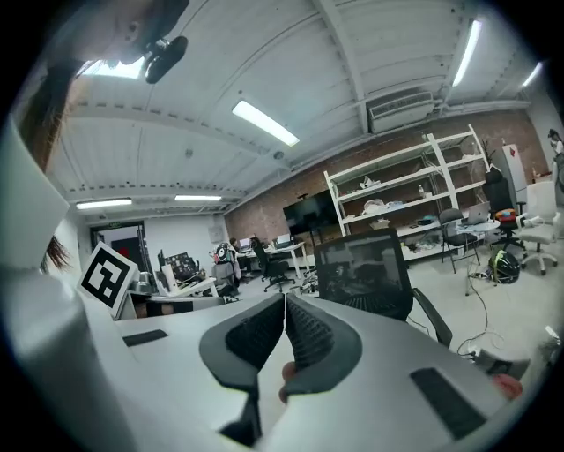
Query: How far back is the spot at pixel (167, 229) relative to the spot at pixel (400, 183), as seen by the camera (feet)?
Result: approximately 5.8 ft
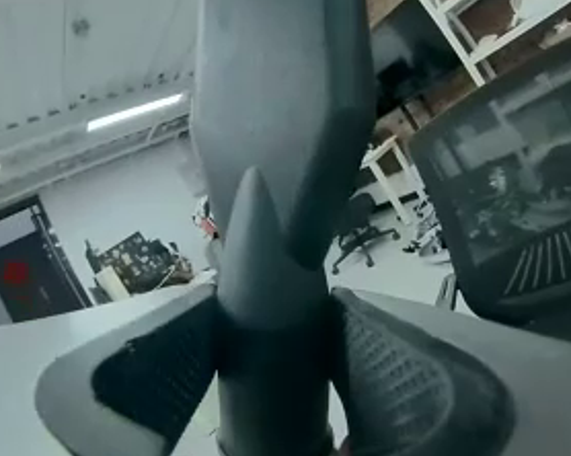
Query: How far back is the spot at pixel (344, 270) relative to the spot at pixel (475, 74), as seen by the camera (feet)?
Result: approximately 3.8 ft
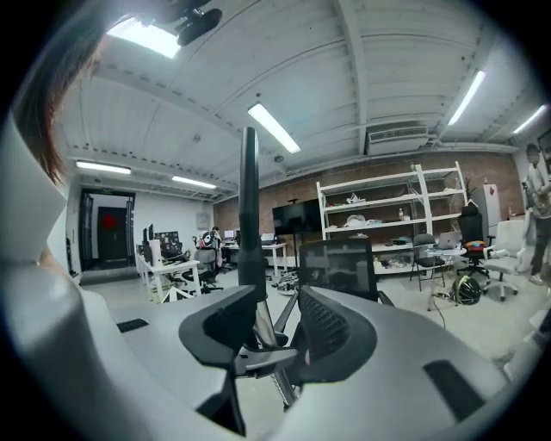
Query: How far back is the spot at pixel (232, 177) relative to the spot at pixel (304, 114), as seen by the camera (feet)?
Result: approximately 7.2 ft
